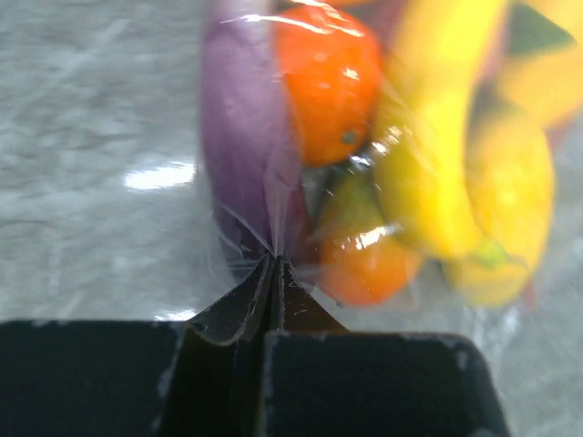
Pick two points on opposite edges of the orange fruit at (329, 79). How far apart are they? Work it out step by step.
True size ≈ 4.7 cm
Endpoints: (285, 90), (381, 67)
Apparent size = √((381 - 285)² + (90 - 67)²) = 99 px
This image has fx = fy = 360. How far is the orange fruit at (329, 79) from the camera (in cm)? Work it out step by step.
Distance from the camera = focal length · true size / apparent size = 360 · 4.7 / 99 = 17.1 cm
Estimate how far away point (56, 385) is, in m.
0.030
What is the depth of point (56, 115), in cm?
19.5
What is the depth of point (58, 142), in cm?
19.6
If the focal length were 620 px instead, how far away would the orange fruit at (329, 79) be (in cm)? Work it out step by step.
Distance from the camera = focal length · true size / apparent size = 620 · 4.7 / 99 = 29.4 cm
